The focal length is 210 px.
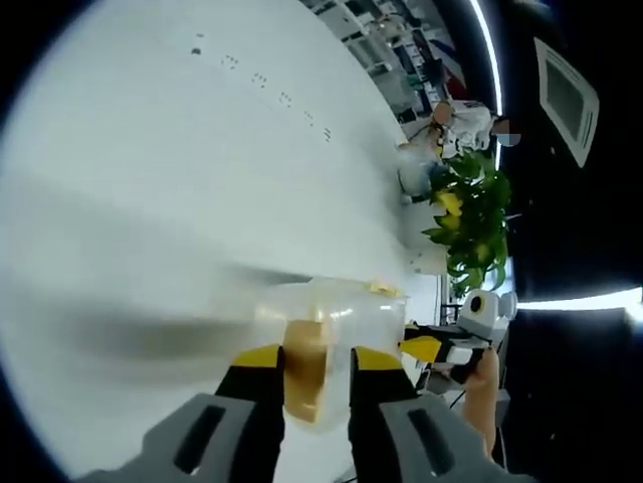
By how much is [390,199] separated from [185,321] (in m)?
0.480

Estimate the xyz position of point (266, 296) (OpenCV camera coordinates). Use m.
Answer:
(-0.043, 0.039, 0.170)

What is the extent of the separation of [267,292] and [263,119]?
0.553 feet

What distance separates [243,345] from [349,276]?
0.174 metres

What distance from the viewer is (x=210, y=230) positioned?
0.135 meters

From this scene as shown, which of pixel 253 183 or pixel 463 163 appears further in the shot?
pixel 463 163

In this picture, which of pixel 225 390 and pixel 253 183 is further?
pixel 253 183

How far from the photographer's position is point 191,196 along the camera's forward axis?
124mm

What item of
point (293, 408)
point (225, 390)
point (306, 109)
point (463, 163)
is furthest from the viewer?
point (463, 163)

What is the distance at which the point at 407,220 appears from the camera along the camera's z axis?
0.531 meters

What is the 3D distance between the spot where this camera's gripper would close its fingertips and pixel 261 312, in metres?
0.058

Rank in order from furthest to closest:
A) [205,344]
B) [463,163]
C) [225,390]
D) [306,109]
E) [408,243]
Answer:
[408,243] > [463,163] > [306,109] > [205,344] > [225,390]

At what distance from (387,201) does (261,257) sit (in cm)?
37.1

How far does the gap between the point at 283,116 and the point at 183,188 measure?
0.150 meters

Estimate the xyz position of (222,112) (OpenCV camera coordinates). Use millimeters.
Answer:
(-84, -119, 143)

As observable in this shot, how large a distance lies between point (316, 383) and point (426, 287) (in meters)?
0.870

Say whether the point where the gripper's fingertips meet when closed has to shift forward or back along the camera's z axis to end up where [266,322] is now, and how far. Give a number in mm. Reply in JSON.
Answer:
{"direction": "forward", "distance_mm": 38}

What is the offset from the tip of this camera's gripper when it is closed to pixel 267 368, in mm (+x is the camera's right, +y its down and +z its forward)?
(-20, 3, -42)

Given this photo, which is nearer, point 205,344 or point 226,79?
point 205,344

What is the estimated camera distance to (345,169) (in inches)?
12.03

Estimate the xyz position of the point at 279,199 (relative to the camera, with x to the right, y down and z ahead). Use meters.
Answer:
(-0.036, -0.046, 0.193)

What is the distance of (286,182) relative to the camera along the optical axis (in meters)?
0.203

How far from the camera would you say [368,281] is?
0.330 meters

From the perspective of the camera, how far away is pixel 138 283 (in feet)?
0.294

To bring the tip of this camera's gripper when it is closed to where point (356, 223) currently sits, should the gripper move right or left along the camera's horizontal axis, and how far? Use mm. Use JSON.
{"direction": "right", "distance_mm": 59}

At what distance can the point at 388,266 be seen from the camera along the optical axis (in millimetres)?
416

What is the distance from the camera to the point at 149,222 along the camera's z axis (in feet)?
0.324
